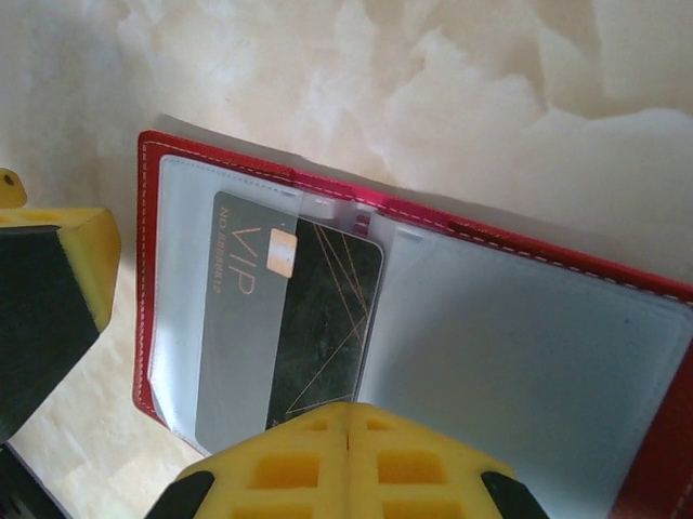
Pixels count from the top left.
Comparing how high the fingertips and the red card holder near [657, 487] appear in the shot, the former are higher.
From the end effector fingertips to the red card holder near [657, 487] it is 60 millimetres.
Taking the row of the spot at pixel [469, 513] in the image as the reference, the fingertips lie above it.
